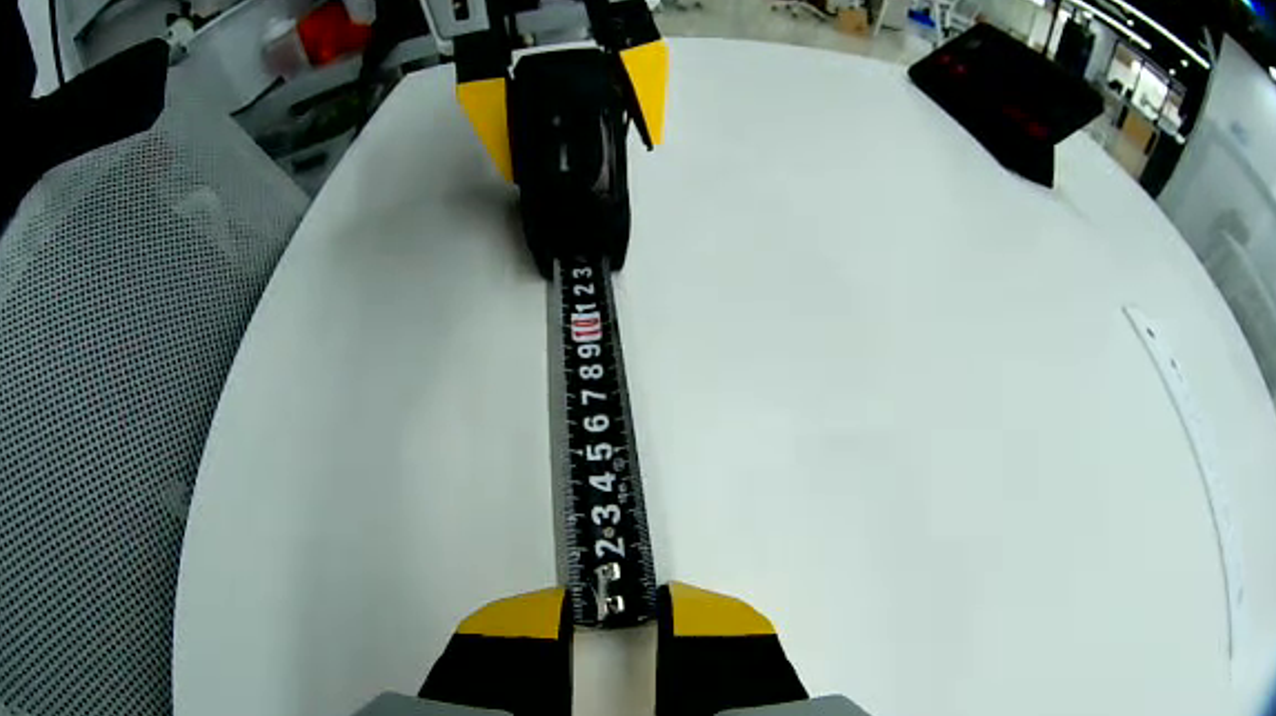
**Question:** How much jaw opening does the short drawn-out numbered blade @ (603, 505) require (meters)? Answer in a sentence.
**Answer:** To fit around the short drawn-out numbered blade @ (603, 505), the fingers should spread 0.022 m.

